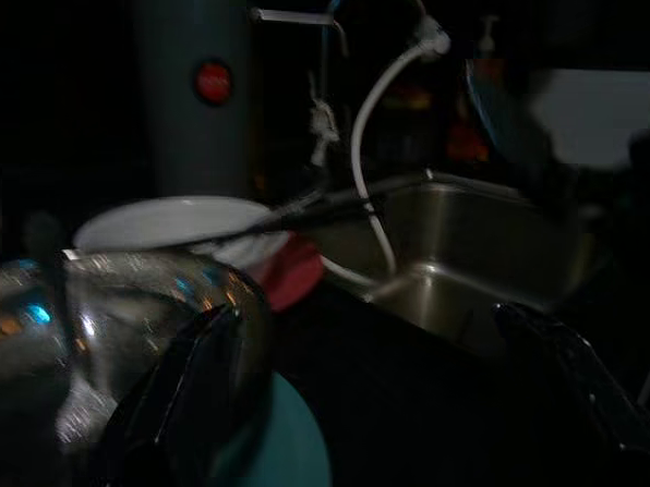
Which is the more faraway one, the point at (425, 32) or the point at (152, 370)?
The point at (425, 32) is further.
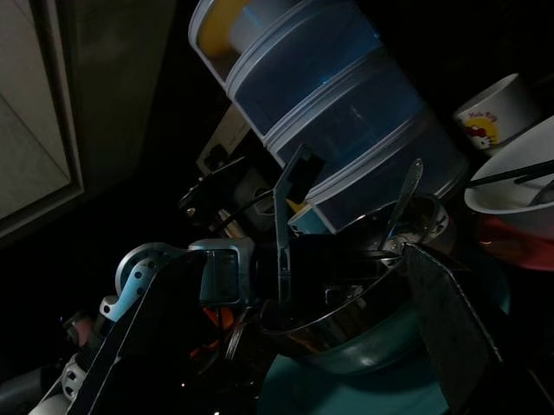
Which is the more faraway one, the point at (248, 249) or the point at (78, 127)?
The point at (78, 127) is further.
